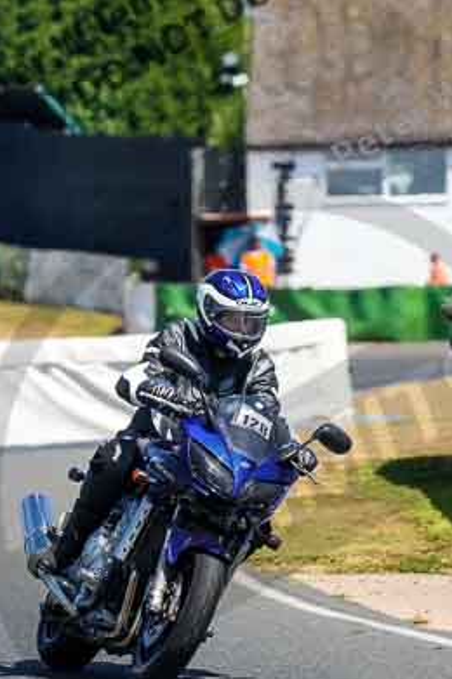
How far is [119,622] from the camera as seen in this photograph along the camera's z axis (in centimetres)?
935

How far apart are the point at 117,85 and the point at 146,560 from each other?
196 feet

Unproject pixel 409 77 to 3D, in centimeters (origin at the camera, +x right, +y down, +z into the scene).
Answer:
(390, -557, 5044)

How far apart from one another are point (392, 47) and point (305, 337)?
94.0 ft

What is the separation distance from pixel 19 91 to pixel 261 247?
5660 mm

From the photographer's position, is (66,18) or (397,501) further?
(66,18)

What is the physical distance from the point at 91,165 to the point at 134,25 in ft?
71.8

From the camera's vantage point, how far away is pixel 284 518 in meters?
16.4

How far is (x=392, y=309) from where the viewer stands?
3762 cm

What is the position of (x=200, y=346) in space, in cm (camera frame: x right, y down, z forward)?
(-10, 3, 942)

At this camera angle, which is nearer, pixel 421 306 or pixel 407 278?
pixel 421 306

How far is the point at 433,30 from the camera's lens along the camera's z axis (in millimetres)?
51040

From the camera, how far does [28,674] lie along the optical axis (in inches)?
389

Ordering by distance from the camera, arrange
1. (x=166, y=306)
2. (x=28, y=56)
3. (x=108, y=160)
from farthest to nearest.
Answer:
(x=28, y=56)
(x=108, y=160)
(x=166, y=306)

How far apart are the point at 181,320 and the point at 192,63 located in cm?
6141

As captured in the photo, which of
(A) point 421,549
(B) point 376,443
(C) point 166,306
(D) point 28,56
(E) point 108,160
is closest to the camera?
(A) point 421,549

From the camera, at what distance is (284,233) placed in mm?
48127

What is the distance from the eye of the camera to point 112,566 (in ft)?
30.6

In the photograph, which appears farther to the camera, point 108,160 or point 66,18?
point 66,18

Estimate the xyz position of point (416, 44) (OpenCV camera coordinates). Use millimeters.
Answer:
(4080, -6334, 50873)

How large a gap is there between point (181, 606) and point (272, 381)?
1100mm

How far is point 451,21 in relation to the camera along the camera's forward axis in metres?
51.2

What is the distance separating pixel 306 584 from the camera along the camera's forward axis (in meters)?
13.5
